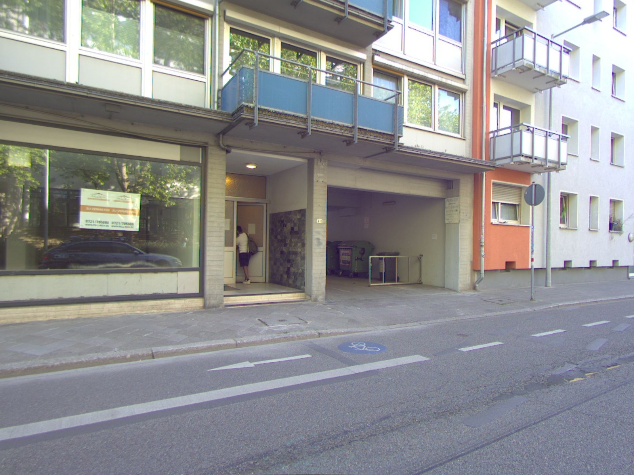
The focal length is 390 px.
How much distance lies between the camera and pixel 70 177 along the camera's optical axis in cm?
1298

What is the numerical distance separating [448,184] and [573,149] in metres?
6.63

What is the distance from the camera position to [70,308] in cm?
693

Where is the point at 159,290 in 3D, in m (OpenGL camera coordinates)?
(-3.14, -1.01, -7.72)

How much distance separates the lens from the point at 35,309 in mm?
6670

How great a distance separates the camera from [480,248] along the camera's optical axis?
12465 millimetres

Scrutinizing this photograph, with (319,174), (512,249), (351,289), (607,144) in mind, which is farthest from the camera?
(607,144)

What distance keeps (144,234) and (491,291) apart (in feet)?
44.6

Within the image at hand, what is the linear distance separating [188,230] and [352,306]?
4048 millimetres

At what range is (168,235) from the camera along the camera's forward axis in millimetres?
11226

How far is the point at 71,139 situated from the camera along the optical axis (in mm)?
6968

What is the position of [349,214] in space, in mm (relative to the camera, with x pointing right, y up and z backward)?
(1420, 959, -17274)

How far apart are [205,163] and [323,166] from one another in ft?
9.55

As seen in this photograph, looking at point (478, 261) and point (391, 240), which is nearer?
point (478, 261)

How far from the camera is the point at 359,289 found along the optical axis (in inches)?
427

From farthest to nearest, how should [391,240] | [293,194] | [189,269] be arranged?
[391,240]
[293,194]
[189,269]

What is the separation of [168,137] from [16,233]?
620cm

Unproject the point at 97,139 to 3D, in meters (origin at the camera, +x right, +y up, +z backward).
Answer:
(-4.07, 1.75, -7.19)

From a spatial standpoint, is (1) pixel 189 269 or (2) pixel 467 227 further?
(2) pixel 467 227

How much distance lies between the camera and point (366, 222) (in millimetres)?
16264

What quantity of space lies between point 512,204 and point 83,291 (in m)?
13.5

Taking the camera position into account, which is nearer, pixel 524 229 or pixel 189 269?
pixel 189 269

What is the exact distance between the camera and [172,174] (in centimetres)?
970
